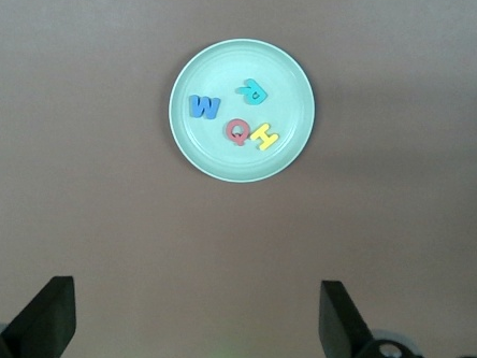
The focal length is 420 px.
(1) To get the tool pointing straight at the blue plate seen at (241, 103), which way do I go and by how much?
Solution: 3.3 centimeters right / 8.0 centimeters up
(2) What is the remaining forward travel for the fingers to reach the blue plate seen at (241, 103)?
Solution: 43.2 centimeters
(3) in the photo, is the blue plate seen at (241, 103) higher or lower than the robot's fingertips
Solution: higher
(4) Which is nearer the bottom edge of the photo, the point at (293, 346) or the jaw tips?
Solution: the point at (293, 346)
